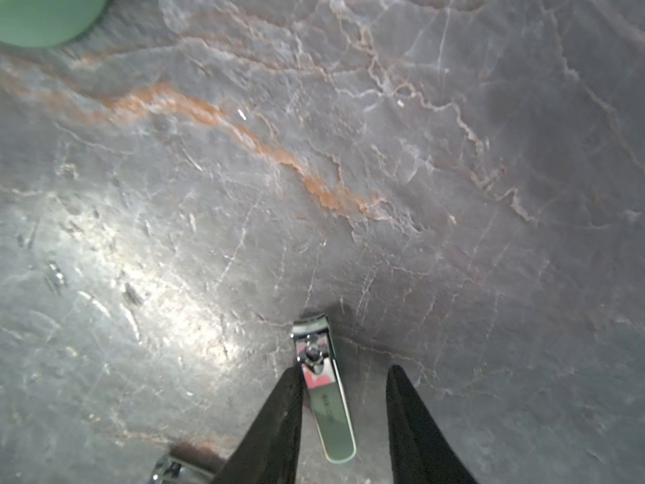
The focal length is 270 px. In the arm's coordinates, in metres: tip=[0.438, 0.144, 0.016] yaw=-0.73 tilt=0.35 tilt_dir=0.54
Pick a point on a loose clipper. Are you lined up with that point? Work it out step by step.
Loose clipper: at (330, 410)
Spot straight below the gripper: (345, 379)
Error right in the image ≈ -0.006 m
Error up in the image ≈ -0.010 m
Image right, in the arm's axes = (cos(yaw), sin(yaw)) = (cos(-0.73), sin(-0.73)) = (0.745, -0.667)
Image up, in the arm's axes = (-sin(yaw), cos(yaw)) = (0.667, 0.745)
Move = error right * image right + error up * image up = -0.006 * (0.745, -0.667) + (-0.010) * (0.667, 0.745) = (-0.011, -0.003) m
Goal = tip + move = (0.438, 0.144) + (-0.011, -0.003) = (0.427, 0.141) m
Length of the move = sqrt((-0.011)^2 + (-0.003)^2) = 0.011 m
Lined up (within 0.02 m)? 0.011 < 0.02, so yes
